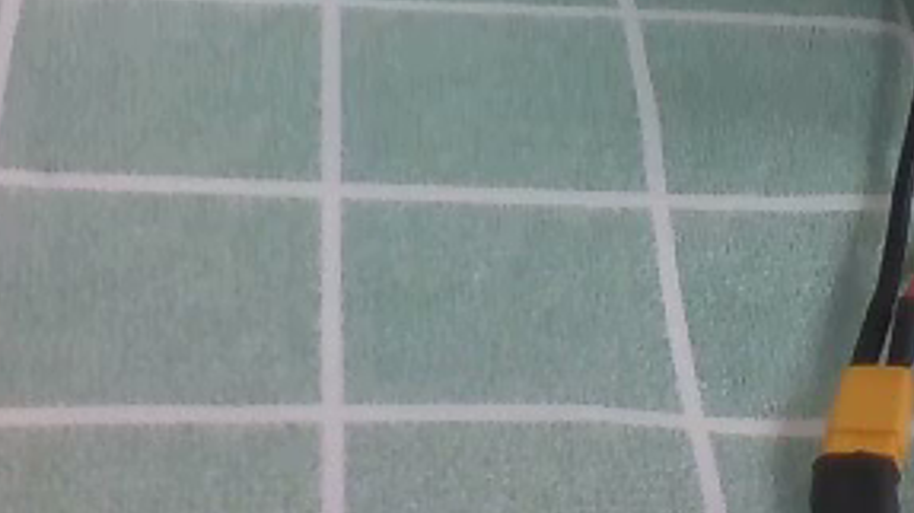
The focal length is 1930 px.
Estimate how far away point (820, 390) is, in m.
0.28
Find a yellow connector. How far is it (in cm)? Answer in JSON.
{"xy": [880, 396], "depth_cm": 26.6}
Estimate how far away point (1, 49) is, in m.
0.31
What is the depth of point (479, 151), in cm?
30.4
